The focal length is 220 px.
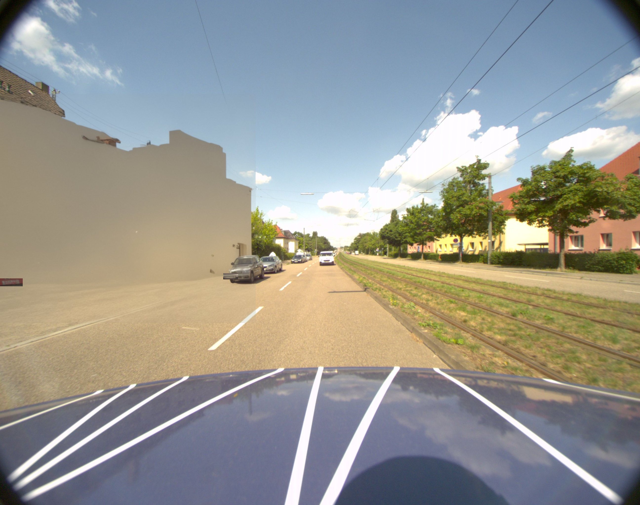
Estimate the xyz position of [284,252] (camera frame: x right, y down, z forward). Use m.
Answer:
(-8.29, -0.50, 50.50)

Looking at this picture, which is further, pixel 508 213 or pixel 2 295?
pixel 508 213

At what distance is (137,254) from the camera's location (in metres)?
15.8

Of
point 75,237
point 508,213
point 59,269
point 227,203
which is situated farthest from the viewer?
point 227,203

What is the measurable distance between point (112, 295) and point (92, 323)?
4.60m

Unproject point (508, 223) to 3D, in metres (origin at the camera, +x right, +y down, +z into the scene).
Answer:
(24.83, -4.20, 29.88)

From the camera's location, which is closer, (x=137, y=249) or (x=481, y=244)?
(x=137, y=249)

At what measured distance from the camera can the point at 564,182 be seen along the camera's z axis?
1697 centimetres

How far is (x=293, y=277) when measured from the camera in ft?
51.9

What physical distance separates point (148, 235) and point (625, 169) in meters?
39.9

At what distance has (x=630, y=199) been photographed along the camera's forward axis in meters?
14.0

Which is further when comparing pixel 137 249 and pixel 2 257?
pixel 137 249

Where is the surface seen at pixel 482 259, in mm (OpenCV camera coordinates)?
(21395, 630, 29832)

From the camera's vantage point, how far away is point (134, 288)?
11.3 meters

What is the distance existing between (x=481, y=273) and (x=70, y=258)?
2842 cm

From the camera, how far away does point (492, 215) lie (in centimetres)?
2701

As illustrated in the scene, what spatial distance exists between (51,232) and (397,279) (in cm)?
1799

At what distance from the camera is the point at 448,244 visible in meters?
44.7

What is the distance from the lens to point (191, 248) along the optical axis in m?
22.3

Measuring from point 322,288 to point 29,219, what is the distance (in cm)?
1340

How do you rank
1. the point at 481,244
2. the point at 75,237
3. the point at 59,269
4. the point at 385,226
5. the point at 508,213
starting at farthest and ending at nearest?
1. the point at 385,226
2. the point at 481,244
3. the point at 508,213
4. the point at 75,237
5. the point at 59,269

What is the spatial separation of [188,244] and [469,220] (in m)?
32.9

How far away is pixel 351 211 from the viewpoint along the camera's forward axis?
2654 cm
